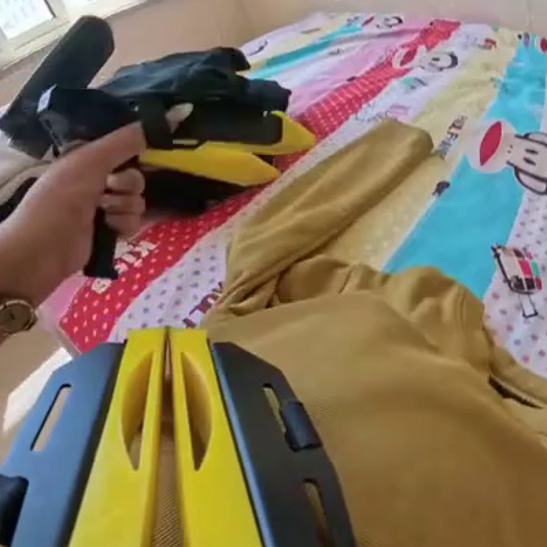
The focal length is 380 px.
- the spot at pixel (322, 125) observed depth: 70.2cm
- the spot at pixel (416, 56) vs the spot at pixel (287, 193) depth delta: 45.5cm
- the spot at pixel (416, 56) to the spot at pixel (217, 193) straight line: 78.1cm
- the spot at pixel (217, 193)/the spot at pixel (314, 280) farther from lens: The spot at pixel (217, 193)
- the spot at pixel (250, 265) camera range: 38.1cm
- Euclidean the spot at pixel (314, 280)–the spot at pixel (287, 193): 16.1cm
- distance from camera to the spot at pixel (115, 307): 42.7cm
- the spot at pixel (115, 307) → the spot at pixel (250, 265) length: 17.5cm
